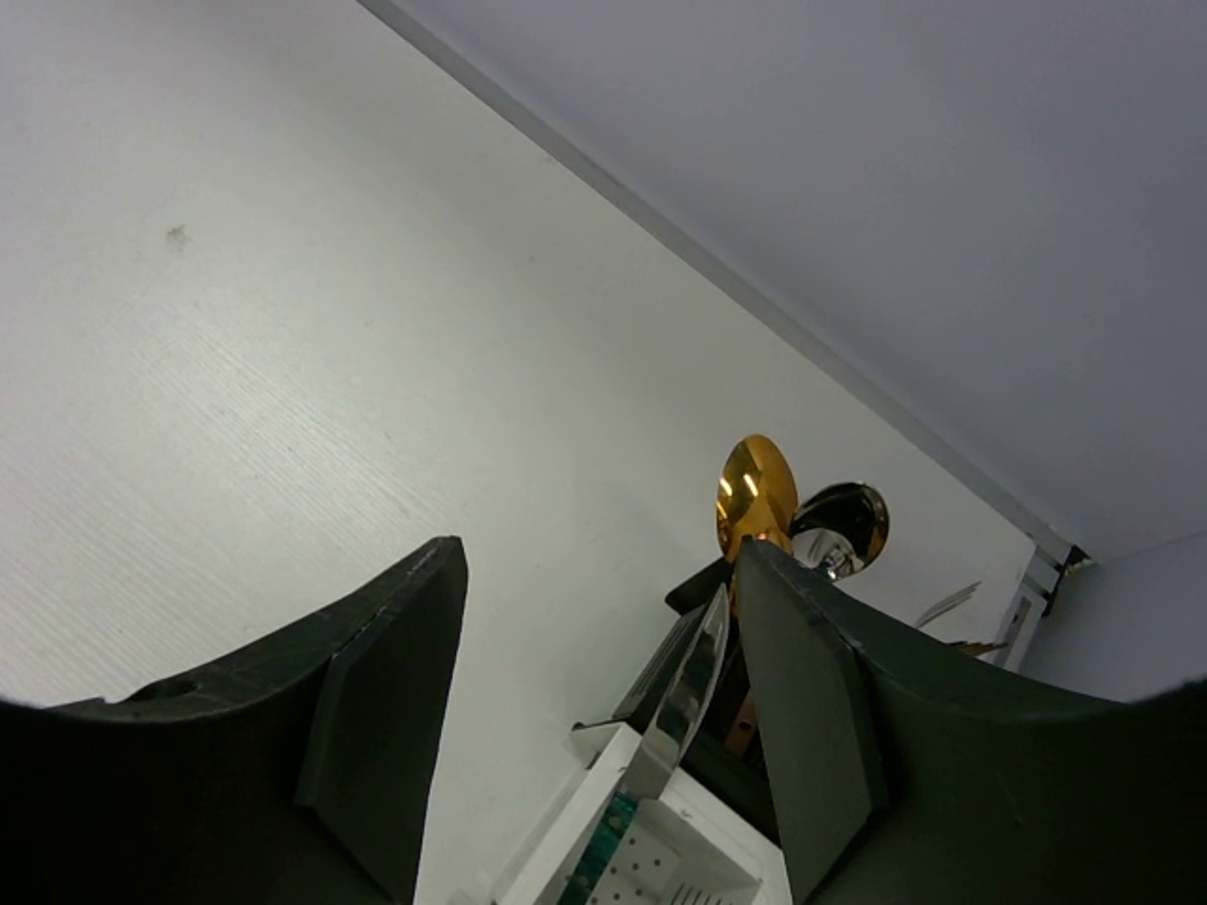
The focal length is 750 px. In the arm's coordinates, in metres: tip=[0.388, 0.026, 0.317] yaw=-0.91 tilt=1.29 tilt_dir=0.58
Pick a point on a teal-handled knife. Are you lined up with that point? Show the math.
Teal-handled knife: at (676, 721)
Spot straight below the gripper: (461, 706)
Error right in the image ~ 0.074 m
Error up in the image ~ -0.018 m
Image right, in the arm's axes = (cos(yaw), sin(yaw)) = (cos(-0.91), sin(-0.91)) = (0.614, -0.790)
Image up, in the arm's axes = (-sin(yaw), cos(yaw)) = (0.790, 0.614)
Move = error right * image right + error up * image up = 0.074 * (0.614, -0.790) + (-0.018) * (0.790, 0.614) = (0.031, -0.070) m
Goal = tip + move = (0.388, 0.026) + (0.031, -0.070) = (0.419, -0.044) m
Length of the move = sqrt(0.031**2 + (-0.070)**2) = 0.077 m
Lined up (within 0.02 m)? 0.077 >= 0.02, so no
